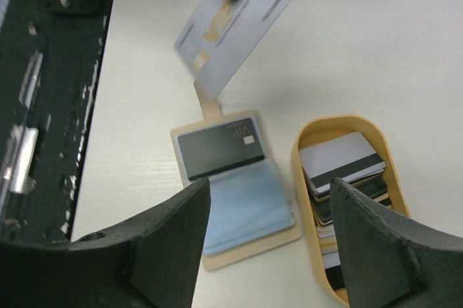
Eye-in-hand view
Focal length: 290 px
the grey card at column 227, row 25 horizontal side vs hand:
left
lateral correction for the card holder at column 325, row 128:
right
the black card at column 220, row 148 L-R distance from jaws:
left 56 millimetres
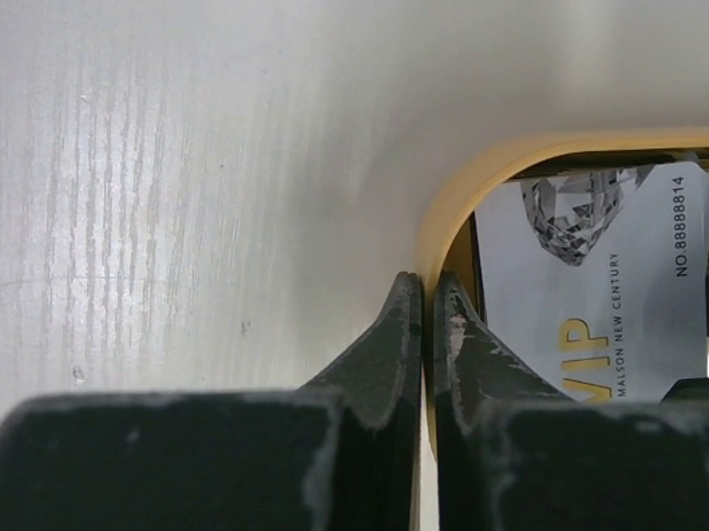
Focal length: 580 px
the card at column 593, row 238 horizontal side vs hand:
right
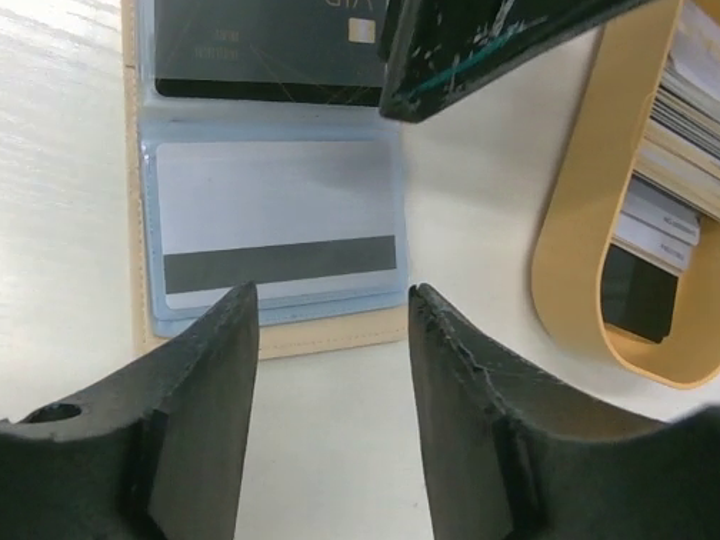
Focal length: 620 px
the black card at column 272, row 7 horizontal side vs hand:
left
